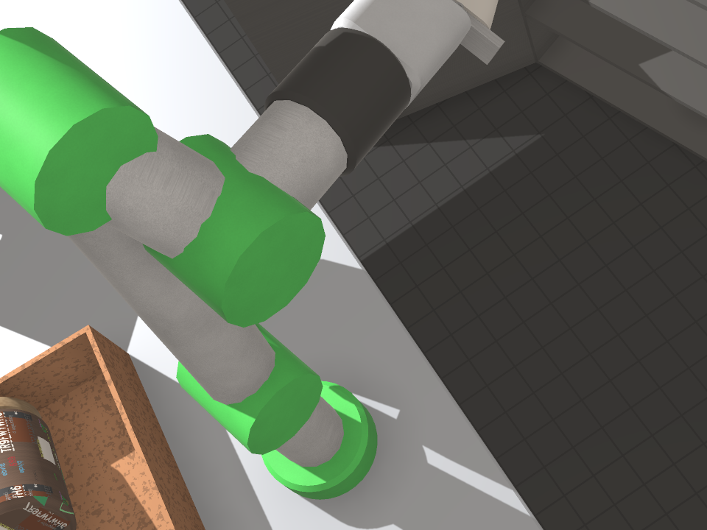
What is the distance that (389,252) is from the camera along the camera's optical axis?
197.6 centimetres

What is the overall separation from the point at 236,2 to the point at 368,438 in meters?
0.901

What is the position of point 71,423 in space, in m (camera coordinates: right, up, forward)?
(-0.240, -0.135, 1.070)

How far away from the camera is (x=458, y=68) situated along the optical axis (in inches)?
78.10

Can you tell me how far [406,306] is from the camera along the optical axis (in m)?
1.933

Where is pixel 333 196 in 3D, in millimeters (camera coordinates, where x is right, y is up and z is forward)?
(-33, 112, 2043)

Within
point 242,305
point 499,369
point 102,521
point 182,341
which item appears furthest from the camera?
point 499,369

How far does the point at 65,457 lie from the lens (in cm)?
105.9

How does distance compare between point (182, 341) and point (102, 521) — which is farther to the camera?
point (102, 521)

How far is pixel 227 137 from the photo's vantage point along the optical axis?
44.91 inches

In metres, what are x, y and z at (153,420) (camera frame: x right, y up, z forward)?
(-0.165, -0.129, 1.038)

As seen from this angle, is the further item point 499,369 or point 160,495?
point 499,369

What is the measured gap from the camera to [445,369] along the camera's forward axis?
1876 millimetres

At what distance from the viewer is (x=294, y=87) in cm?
63.9

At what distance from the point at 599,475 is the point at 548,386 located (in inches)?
5.88

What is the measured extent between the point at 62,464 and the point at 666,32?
39.80 inches

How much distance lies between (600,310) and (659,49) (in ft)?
1.267

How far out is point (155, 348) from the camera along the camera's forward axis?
1.078m

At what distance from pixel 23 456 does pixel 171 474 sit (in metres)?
0.115

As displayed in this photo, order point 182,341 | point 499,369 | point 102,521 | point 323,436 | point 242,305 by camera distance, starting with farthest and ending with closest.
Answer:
1. point 499,369
2. point 102,521
3. point 323,436
4. point 182,341
5. point 242,305

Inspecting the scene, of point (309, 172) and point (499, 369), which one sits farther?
point (499, 369)

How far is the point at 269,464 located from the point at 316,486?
4.3cm

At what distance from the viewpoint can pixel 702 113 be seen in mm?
1757
